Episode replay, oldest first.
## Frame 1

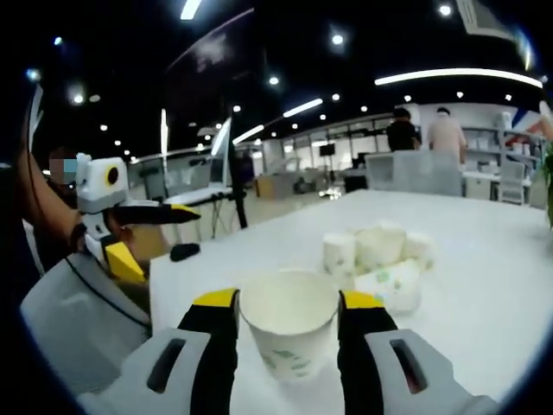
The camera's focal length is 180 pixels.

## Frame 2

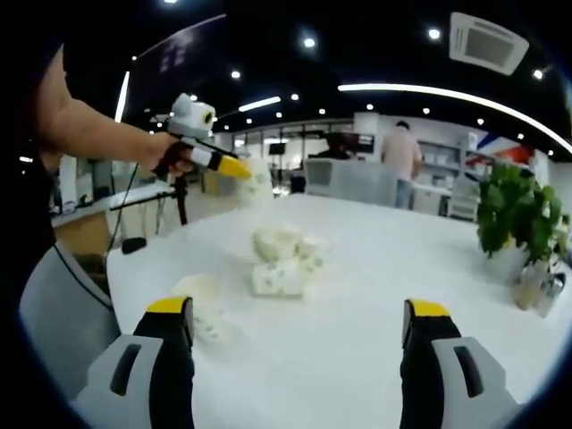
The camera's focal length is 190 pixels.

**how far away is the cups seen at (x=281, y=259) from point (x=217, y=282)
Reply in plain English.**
Measured point to point, point (x=217, y=282) and the cups seen at (x=281, y=259) are 14 centimetres apart.

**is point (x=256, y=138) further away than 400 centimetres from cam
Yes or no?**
yes

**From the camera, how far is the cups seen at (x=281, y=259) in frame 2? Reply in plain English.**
The camera is separated from the cups seen at (x=281, y=259) in frame 2 by 34 centimetres.

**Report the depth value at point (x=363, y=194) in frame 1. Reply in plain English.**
The range from the camera to point (x=363, y=194) in frame 1 is 101 centimetres.

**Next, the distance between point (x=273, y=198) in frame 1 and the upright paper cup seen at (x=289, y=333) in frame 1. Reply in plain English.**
From point (x=273, y=198) in frame 1 to the upright paper cup seen at (x=289, y=333) in frame 1 it is 543 centimetres.

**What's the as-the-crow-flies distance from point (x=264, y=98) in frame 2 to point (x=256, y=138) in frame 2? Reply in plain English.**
The estimated distance from point (x=256, y=138) in frame 2 to point (x=264, y=98) in frame 2 is 148 centimetres.

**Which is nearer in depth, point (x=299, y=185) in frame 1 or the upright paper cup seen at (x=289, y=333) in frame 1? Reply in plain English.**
Comparing point (x=299, y=185) in frame 1 with the upright paper cup seen at (x=289, y=333) in frame 1, the nearer to the camera is the upright paper cup seen at (x=289, y=333) in frame 1.

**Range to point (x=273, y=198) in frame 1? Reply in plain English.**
The estimated depth of point (x=273, y=198) in frame 1 from the camera is 548 centimetres.

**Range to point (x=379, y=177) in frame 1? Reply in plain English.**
The estimated depth of point (x=379, y=177) in frame 1 from the camera is 172 centimetres.

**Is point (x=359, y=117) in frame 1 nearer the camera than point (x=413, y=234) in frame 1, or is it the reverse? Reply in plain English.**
From the camera's viewpoint, the closer of point (x=359, y=117) in frame 1 and point (x=413, y=234) in frame 1 is point (x=413, y=234) in frame 1.

